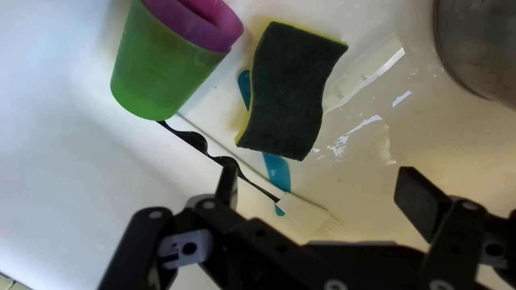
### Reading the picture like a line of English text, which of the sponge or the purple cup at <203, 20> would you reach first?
the purple cup

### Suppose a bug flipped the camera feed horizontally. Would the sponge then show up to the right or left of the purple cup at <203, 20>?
left

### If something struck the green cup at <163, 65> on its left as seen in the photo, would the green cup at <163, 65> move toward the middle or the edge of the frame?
the middle

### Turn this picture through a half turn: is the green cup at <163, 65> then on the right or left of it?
right

